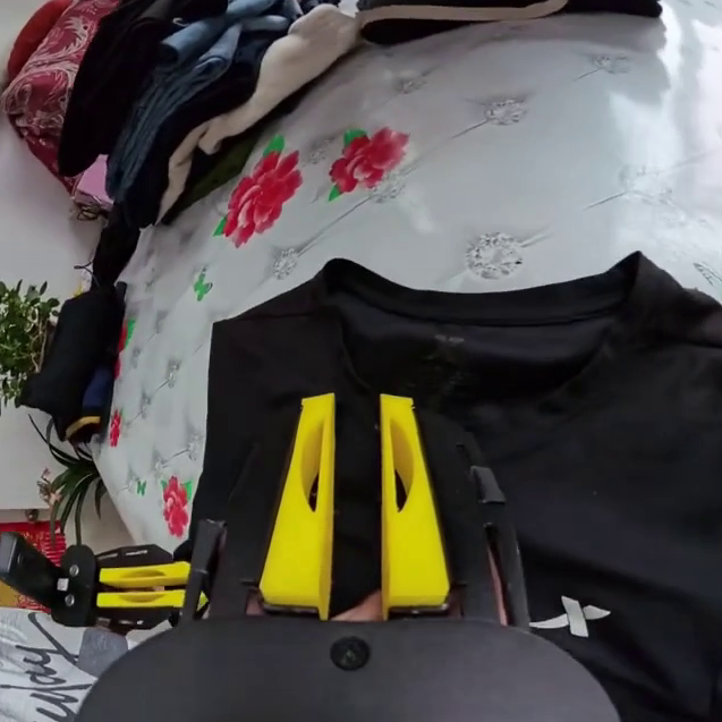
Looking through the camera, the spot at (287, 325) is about 32.5 cm away.
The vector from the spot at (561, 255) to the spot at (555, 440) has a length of 13.1 cm.
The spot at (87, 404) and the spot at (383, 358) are 84.0 cm apart.
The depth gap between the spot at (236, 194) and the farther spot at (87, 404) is 15.0 cm.
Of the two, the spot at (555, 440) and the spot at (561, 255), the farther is the spot at (561, 255).
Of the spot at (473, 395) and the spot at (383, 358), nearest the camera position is the spot at (473, 395).
